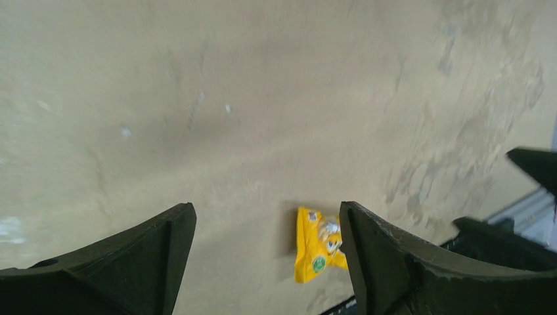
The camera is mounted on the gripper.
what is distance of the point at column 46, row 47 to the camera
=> 15.5 cm
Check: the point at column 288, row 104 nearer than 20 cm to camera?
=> no
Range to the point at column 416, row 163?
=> 33.8 cm
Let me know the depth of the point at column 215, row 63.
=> 20.1 cm
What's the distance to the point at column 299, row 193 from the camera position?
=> 26.0 cm
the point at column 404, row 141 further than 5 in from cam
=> yes
